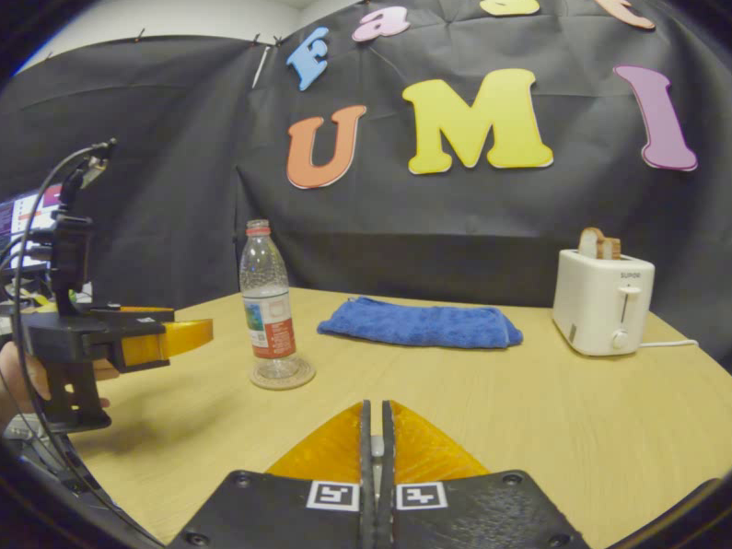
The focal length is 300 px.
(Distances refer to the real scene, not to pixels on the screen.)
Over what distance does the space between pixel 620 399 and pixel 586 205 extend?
488 millimetres

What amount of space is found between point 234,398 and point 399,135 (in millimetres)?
843

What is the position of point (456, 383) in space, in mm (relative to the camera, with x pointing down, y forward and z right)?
(152, 342, 112)

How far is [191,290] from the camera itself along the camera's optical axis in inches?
48.63

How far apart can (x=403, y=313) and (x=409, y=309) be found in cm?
2.9

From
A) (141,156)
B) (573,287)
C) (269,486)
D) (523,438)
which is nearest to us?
(269,486)

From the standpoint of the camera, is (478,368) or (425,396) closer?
(425,396)

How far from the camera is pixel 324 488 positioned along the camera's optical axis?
0.07m

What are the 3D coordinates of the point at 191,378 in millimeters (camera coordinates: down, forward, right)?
(161, 355, -251)

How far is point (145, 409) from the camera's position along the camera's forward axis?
258mm

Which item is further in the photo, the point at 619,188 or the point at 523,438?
the point at 619,188

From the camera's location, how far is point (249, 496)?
0.185 feet

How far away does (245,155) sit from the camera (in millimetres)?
1285

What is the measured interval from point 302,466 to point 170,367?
1.405 ft

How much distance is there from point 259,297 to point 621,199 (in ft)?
2.39

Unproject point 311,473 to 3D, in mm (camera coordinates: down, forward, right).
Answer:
(73, 77, -18)

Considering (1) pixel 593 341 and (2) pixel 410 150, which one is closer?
(1) pixel 593 341

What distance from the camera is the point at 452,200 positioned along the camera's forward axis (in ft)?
2.41

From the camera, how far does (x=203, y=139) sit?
3.897 feet

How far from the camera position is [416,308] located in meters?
0.60

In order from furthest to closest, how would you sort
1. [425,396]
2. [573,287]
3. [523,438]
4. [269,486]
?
[573,287] → [425,396] → [523,438] → [269,486]

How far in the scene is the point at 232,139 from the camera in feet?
4.23

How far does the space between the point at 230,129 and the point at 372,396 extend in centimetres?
154.6
